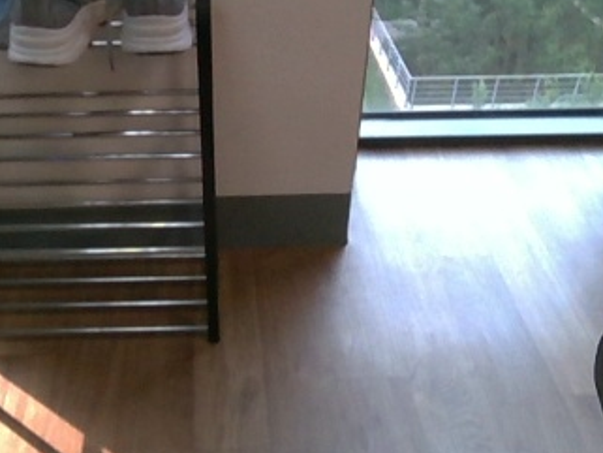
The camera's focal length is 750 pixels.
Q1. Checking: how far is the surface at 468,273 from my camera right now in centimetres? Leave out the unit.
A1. 132.3

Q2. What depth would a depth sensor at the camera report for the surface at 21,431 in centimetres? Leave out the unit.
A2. 98.6

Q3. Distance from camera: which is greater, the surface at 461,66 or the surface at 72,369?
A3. surface at 461,66

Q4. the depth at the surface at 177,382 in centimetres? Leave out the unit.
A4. 107.9

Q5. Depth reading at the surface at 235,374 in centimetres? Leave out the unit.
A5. 109.8

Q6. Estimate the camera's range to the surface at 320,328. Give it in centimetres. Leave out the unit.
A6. 119.2

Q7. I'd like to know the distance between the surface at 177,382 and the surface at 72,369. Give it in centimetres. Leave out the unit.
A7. 15.6

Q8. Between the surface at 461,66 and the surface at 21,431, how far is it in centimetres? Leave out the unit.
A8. 113.9

